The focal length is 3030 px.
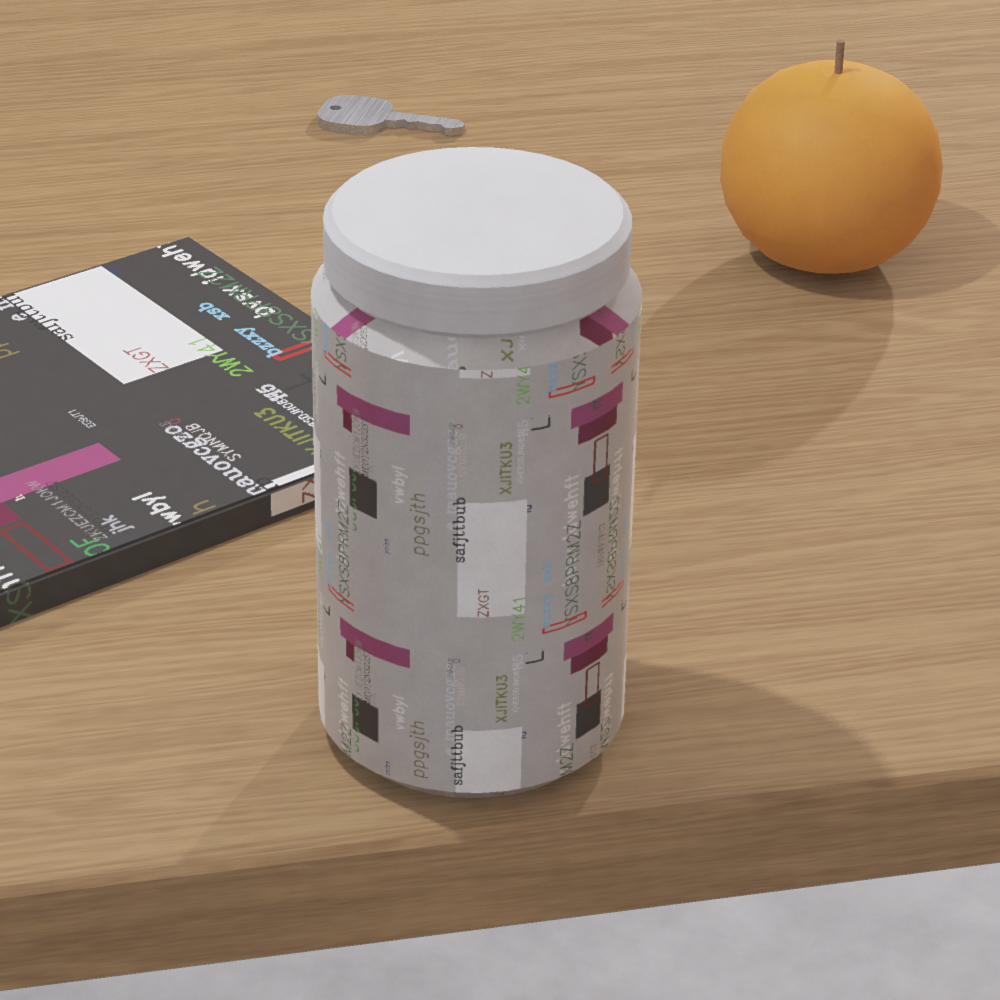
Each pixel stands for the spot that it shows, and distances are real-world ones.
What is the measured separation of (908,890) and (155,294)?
49.91 inches

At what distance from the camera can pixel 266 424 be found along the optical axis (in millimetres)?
832

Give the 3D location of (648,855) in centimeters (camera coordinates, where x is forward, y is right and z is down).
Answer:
(70.9, 3.5, 8.3)

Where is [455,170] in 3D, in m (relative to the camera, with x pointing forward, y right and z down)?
(0.677, -0.010, -0.074)

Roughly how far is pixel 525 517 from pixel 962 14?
0.52 meters

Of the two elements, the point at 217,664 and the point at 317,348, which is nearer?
the point at 317,348

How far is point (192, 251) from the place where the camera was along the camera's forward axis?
0.92 m

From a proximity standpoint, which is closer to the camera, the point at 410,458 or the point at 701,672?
the point at 410,458

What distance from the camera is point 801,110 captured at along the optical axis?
903mm

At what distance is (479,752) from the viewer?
2.269 ft

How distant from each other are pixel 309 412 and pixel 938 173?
0.21 meters

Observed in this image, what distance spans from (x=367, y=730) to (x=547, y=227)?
0.419ft

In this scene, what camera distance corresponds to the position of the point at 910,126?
0.91 meters

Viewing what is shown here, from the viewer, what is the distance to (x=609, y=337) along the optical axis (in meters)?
0.65

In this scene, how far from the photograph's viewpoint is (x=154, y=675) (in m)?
0.75

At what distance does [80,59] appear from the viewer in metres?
1.07

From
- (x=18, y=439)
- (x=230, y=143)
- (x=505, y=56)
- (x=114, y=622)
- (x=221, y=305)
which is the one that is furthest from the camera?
(x=505, y=56)
